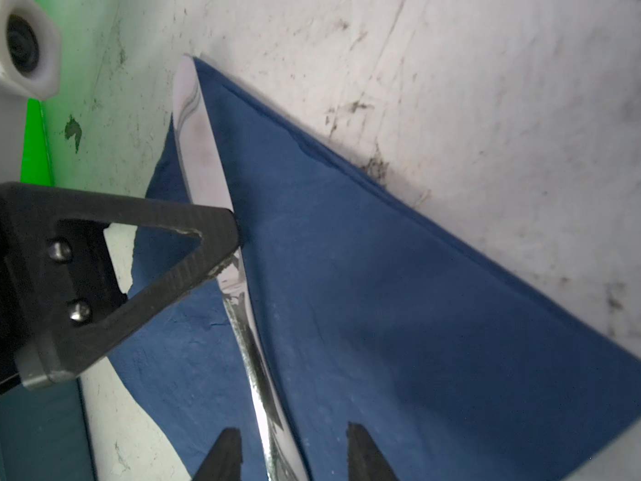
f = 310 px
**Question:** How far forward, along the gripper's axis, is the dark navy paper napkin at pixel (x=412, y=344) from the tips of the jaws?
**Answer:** 19 mm

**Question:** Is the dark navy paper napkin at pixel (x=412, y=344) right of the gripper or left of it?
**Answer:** Right

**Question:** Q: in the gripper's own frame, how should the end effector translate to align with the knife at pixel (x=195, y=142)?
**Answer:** 44 mm to the left / 71 mm up

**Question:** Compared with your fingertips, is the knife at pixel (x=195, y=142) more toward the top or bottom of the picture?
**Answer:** Top

